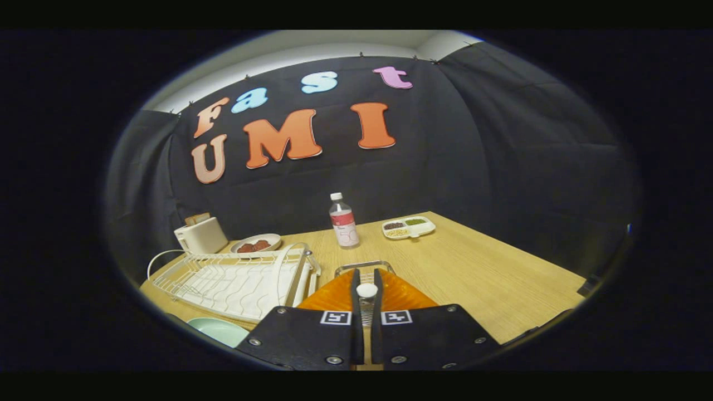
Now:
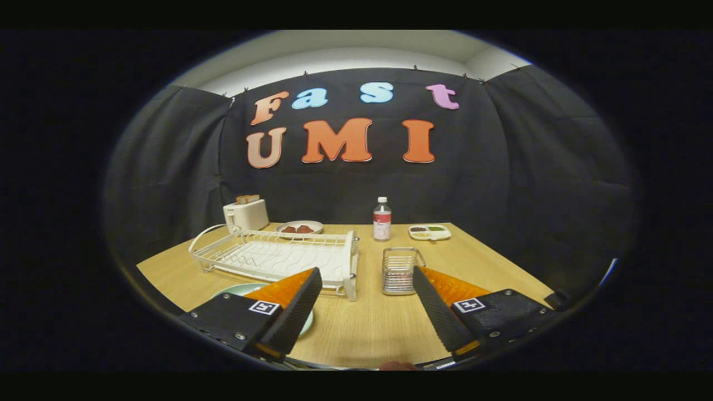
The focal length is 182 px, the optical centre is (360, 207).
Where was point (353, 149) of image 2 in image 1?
[299, 144]
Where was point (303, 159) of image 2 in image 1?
[248, 165]
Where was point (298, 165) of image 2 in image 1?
[245, 173]
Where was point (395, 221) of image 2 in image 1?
[362, 220]
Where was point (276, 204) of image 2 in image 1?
[233, 220]
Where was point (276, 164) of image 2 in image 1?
[222, 176]
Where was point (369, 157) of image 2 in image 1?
[318, 150]
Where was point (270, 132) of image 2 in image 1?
[212, 142]
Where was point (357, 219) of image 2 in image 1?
[320, 224]
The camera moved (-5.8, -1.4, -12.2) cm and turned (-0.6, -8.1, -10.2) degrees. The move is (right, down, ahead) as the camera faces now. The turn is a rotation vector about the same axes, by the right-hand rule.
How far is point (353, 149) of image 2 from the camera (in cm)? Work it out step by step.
Match in image 1: (299, 144)
Lens distortion: too large to triangulate
Depth ~ 79.7 cm
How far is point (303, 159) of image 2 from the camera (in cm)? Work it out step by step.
Match in image 1: (248, 165)
Lens distortion: too large to triangulate
Depth ~ 82.0 cm
